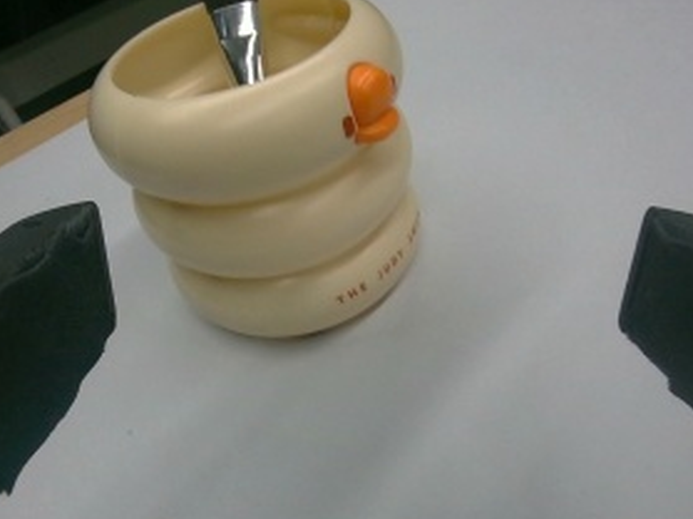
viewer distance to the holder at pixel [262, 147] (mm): 142
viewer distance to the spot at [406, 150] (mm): 183
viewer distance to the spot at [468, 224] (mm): 231
